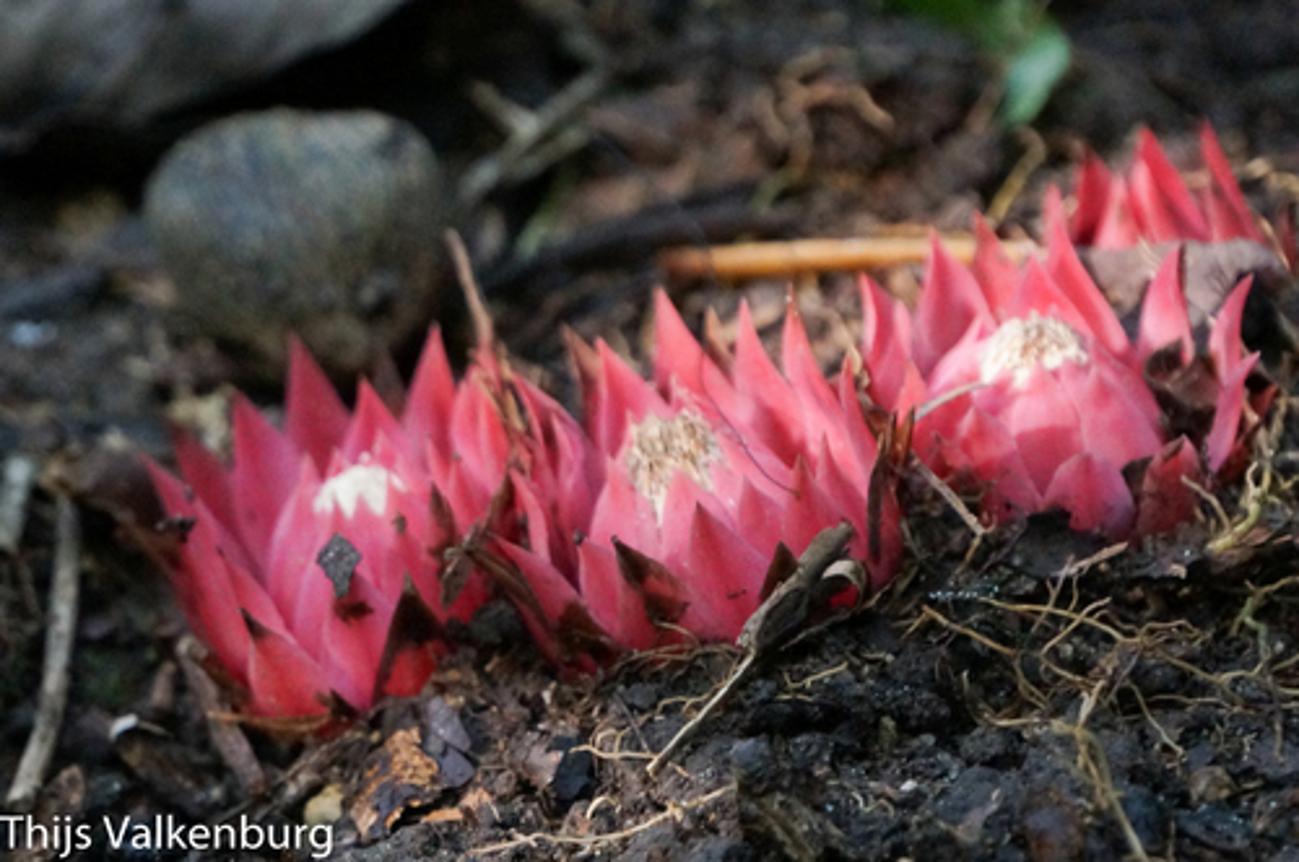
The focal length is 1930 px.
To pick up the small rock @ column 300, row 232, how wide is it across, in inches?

Close to 1.9in.

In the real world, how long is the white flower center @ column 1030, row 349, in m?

It measures roughly 0.014m.

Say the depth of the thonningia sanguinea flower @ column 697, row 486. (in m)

Estimated at 0.256m.

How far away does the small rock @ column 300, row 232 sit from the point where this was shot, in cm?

35.8cm or so.

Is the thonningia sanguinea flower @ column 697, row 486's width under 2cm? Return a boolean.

False

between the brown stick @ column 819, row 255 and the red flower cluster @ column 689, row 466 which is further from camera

the brown stick

